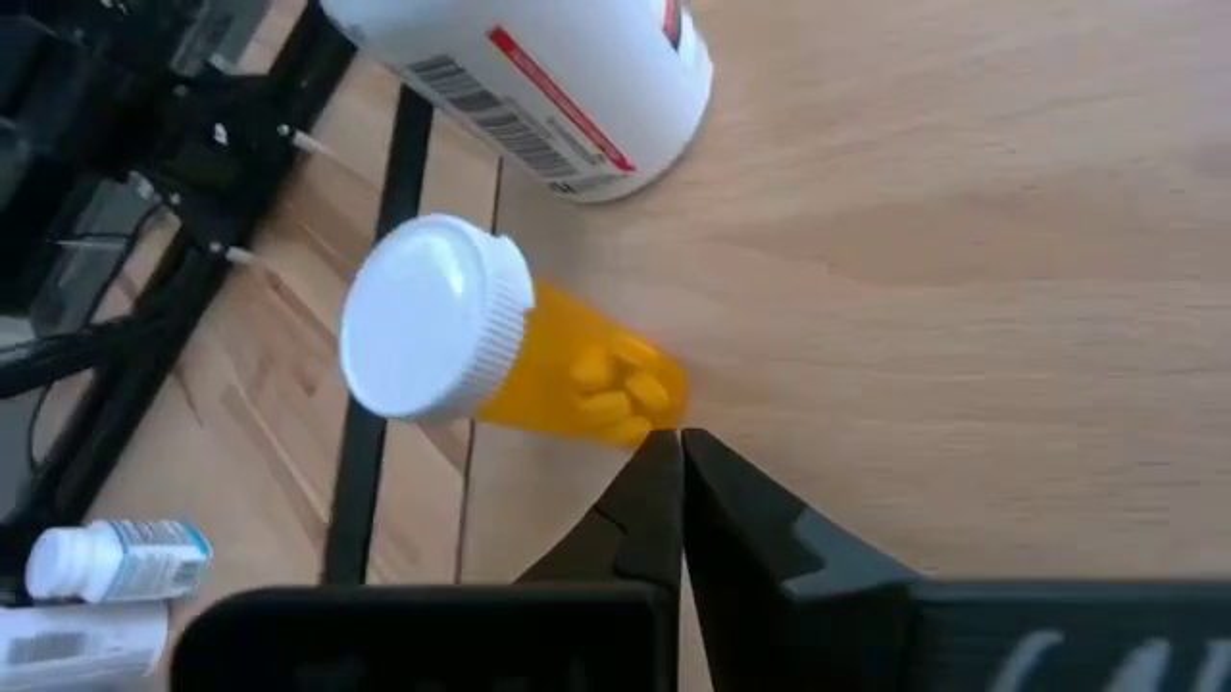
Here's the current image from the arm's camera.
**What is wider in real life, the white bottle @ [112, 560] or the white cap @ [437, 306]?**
white bottle

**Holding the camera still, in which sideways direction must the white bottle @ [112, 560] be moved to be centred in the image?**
right

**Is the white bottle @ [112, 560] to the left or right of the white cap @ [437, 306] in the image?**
left

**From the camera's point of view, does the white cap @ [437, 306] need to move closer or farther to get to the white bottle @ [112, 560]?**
farther

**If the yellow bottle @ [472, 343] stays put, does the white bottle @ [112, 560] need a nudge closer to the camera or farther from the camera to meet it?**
closer

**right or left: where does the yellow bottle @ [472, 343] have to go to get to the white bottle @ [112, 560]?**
left

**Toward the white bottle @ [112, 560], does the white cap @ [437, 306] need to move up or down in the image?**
down

